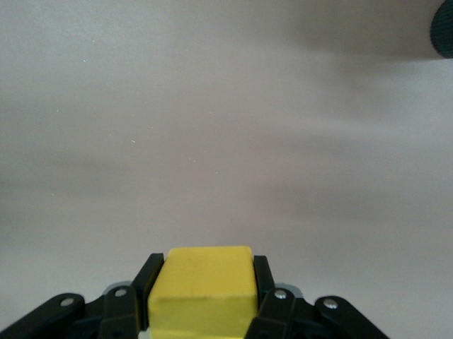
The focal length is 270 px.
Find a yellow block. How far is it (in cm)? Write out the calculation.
Pixel: (203, 289)
Endpoints: (150, 292), (257, 292)
Apparent size = 257 - 150 = 107 px
True size ~ 4.8 cm
Distance = focal length * true size / apparent size = 270 * 4.8 / 107 = 12.1 cm
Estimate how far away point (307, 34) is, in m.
0.42
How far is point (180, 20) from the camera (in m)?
0.41
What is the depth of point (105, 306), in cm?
10.7
